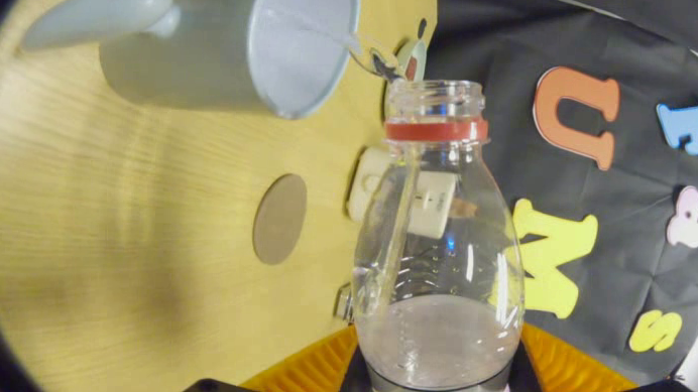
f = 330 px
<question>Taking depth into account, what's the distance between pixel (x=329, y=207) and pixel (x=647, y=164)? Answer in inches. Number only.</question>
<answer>39.3</answer>
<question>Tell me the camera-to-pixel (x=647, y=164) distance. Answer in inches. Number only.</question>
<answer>28.6</answer>
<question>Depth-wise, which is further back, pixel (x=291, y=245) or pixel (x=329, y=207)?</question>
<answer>pixel (x=329, y=207)</answer>
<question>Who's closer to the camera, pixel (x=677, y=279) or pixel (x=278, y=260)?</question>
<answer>pixel (x=278, y=260)</answer>
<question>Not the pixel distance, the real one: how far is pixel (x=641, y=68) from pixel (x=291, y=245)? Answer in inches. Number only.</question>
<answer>49.3</answer>
